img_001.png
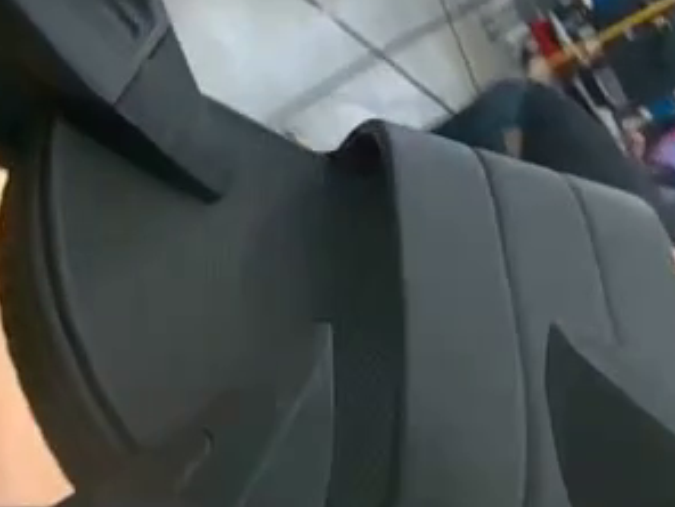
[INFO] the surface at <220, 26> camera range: 268.5 centimeters
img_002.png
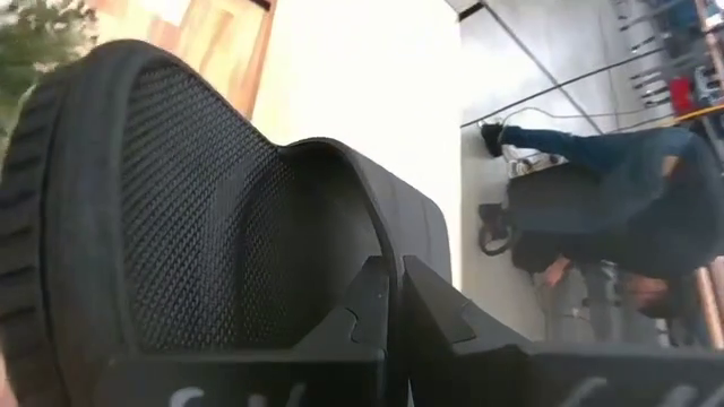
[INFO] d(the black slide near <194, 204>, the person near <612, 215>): 227.1 centimeters
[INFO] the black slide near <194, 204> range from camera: 10.6 centimeters
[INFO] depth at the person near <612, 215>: 190.4 centimeters
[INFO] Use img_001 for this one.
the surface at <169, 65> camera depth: 14.6 centimeters
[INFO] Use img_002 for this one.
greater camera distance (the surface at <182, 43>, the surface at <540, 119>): The surface at <540, 119>
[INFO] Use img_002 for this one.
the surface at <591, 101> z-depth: 362.7 centimeters
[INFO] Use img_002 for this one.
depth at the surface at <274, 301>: 12.7 centimeters
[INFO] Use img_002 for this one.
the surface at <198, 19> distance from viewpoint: 36.0 centimeters
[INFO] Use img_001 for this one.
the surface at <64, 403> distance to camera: 12.2 centimeters
